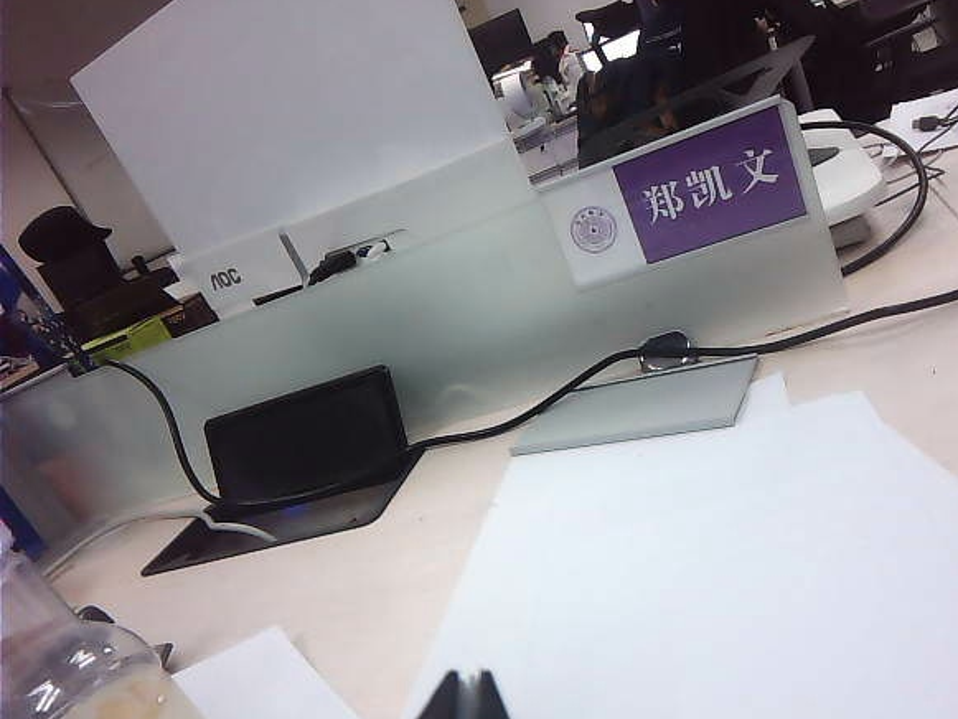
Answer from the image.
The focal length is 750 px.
How far in front of the tool tip does the bottle seen at <93, 716> sit along the approach axis, ignoring sideways offset, in millimeters? -> Ignoring sideways offset, the bottle seen at <93, 716> is ahead of the fingertips along the approach axis by 89 millimeters.
Tell me the horizontal and vertical moves to align the end effector with the bottle seen at <93, 716>. Give it in millimeters. -> You point straight at the bottle seen at <93, 716> after moving 139 millimeters to the left and 140 millimeters down.
